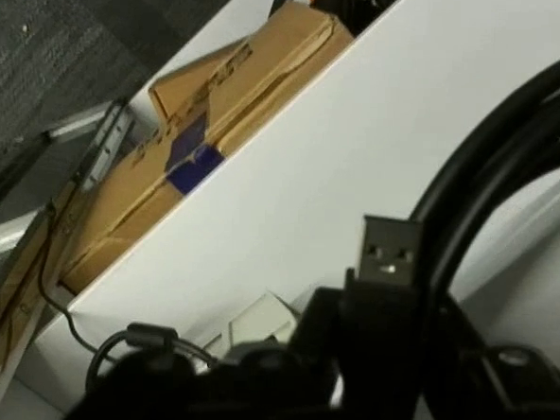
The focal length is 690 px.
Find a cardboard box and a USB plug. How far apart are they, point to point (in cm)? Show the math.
Cardboard box: pixel (257, 83), depth ≈ 58.1 cm
USB plug: pixel (388, 253), depth ≈ 15.7 cm
Difference across the image ≈ 17.0 cm
Depth difference = 58.1 - 15.7 = 42.4 cm
Total distance = sqrt(difference across the image^2 + depth difference^2) = sqrt(17.0^2 + 42.4^2) = 45.7 cm
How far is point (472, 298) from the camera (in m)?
0.189
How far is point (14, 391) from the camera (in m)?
0.528
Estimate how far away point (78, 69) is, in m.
1.433
